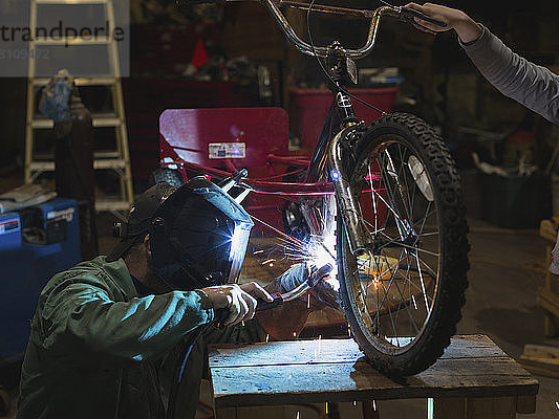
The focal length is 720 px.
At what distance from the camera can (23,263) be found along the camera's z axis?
3655 millimetres

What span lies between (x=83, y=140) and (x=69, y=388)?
243cm

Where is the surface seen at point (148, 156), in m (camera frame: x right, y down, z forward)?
(-1.15, -0.46, 6.37)

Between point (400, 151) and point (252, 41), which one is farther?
point (252, 41)

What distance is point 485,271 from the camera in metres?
5.82

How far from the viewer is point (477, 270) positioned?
584cm

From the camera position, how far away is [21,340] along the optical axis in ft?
11.9

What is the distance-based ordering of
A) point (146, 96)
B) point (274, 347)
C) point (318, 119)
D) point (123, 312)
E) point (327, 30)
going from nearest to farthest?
point (123, 312) < point (274, 347) < point (318, 119) < point (327, 30) < point (146, 96)

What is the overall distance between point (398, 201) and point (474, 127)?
7.51 metres

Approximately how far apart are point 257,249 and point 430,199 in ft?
3.61

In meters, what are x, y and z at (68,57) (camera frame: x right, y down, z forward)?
(-1.71, -1.24, 5.88)

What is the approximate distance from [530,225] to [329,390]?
602 cm

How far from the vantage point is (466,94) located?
956cm

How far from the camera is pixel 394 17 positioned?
2.12 metres

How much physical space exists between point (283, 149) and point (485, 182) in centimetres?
504

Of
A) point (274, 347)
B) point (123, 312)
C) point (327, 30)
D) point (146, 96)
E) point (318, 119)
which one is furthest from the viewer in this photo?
point (146, 96)

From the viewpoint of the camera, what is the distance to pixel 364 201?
2209mm

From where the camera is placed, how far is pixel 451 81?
9.47 metres

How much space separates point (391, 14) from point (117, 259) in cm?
103

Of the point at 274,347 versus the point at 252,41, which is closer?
the point at 274,347

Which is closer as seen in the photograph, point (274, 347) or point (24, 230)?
point (274, 347)

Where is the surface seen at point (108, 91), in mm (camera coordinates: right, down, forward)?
(-1523, -1051, 6468)

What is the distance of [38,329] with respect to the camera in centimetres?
177
